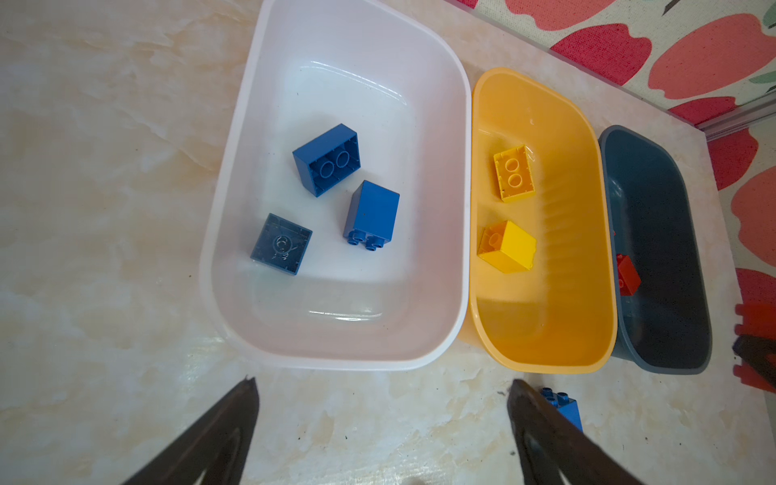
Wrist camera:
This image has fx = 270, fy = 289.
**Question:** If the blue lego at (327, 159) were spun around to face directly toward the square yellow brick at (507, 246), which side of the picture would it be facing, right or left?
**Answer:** right

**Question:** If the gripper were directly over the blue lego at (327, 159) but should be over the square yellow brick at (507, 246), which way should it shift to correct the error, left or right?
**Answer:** right

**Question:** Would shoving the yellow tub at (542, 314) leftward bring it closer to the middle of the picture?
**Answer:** yes

